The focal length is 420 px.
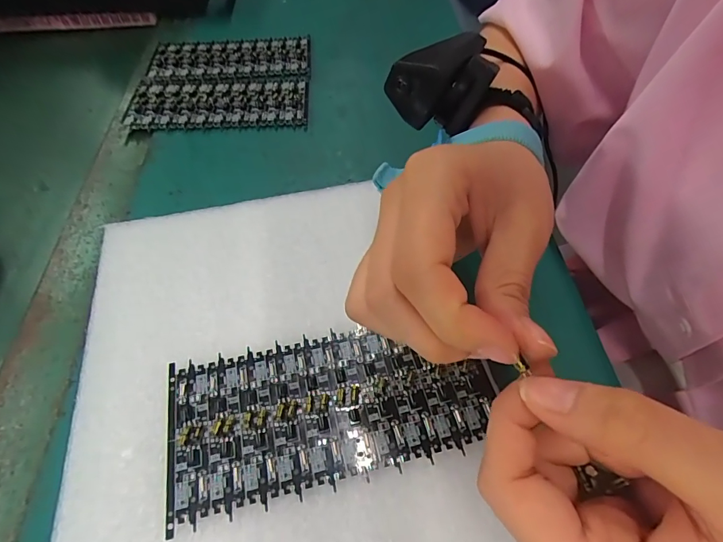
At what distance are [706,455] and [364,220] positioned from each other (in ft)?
0.730

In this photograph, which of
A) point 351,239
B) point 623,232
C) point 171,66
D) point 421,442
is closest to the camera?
point 421,442

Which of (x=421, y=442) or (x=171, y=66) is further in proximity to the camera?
(x=171, y=66)

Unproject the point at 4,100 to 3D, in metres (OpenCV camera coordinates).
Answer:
(-0.472, -0.226, 0.549)

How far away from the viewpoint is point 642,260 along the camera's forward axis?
0.743 ft

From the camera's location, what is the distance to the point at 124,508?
7.49 inches

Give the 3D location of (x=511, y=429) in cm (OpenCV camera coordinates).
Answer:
(4.4, 4.7, 12.3)

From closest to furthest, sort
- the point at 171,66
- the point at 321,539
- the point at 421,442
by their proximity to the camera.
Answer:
the point at 321,539 < the point at 421,442 < the point at 171,66

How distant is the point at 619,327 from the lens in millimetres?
292

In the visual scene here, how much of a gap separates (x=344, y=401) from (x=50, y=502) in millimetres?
149

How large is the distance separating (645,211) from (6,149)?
771 millimetres

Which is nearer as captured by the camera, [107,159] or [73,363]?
[73,363]

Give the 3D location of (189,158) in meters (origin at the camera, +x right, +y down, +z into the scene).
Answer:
(-0.143, -0.094, 0.345)

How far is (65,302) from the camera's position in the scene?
0.269 m

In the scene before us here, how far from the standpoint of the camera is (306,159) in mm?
346

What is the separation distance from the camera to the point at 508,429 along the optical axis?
0.403 ft

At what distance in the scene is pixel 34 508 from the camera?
201mm

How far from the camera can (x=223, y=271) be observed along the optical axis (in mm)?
269

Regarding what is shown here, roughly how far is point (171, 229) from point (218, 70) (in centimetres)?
21.5

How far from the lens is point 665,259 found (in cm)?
21.2

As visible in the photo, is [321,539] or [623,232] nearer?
[321,539]

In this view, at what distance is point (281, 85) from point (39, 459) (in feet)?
1.131

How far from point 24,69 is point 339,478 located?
2.093 feet
